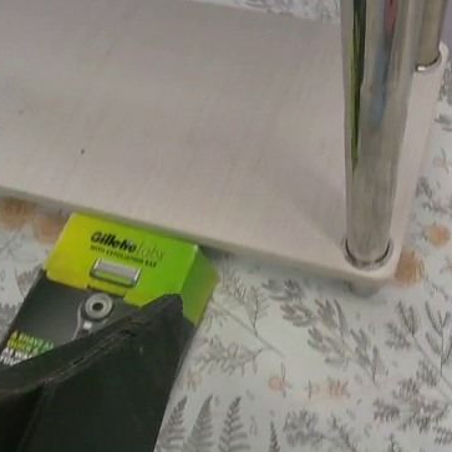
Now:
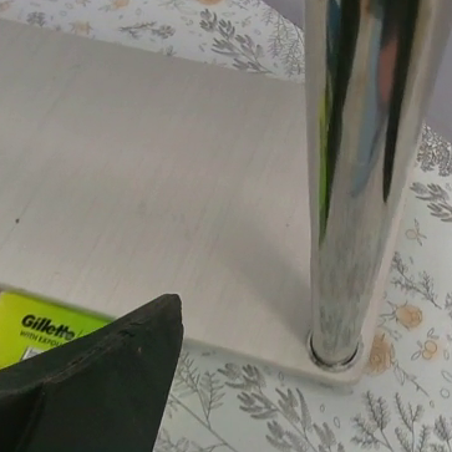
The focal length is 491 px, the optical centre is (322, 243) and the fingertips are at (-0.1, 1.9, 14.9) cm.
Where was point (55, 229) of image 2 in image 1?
[116, 157]
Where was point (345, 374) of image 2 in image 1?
[377, 272]
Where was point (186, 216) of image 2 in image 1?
[230, 141]
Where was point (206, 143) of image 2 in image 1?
[245, 79]
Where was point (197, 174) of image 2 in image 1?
[238, 106]
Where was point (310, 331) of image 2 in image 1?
[345, 235]
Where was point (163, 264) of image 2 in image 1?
[212, 183]
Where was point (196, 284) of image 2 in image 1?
[241, 199]
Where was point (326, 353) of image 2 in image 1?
[360, 252]
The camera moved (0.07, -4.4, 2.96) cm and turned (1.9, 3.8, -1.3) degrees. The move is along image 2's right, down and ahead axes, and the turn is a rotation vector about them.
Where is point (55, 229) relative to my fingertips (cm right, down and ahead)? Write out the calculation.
In image 1: (116, 157)
Lens distortion: small
Corrected for the turn = (116, 157) rotated by (-1.9, -3.8, 1.3) degrees = (80, 166)
Disparity in y = 166 - 229 = -63 px
Pixels from centre = 166 - 243 = -77 px
Depth = (focal length × move down - pixels from centre × move ahead) / disparity = (491 × (-4.4) - (-77) × 2.96) / (-63) = (-2160.4 - (-227.92)) / (-63) = -1932.48 / (-63) = 30.7 cm
Right of the camera ≈ -16.9 cm
Down from the camera ≈ -0.9 cm
Offset = (right, down, depth) - fingertips = (-16.9, -0.9, 30.7) - (-0.1, 1.9, 14.9) = (-16.8, -2.8, 15.8) cm
Is that point where the fingertips would close? no
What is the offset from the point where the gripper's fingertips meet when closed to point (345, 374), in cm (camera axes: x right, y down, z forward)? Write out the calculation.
In image 1: (377, 272)
Lens distortion: small
Corrected for the turn = (377, 272) rotated by (-1.9, -3.8, 1.3) degrees = (343, 289)
Disparity in y = 289 - 374 = -85 px
Pixels from centre = 289 - 243 = 46 px
Depth = (focal length × move down - pixels from centre × move ahead) / disparity = (491 × (-4.4) - 46 × 2.96) / (-85) = (-2160.4 - 136.16) / (-85) = -2296.56 / (-85) = 27.0 cm
Right of the camera = (x - centre x) × depth / focal length = (345 - 322) × 27.0 / 491 = 1.3 cm
Down from the camera = (y - centre y) × depth / focal length = (374 - 243) × 27.0 / 491 = 7.2 cm
Offset = (right, down, depth) - fingertips = (1.3, 7.2, 27.0) - (-0.1, 1.9, 14.9) = (1.4, 5.3, 12.1) cm
Is that point where the fingertips would close? no
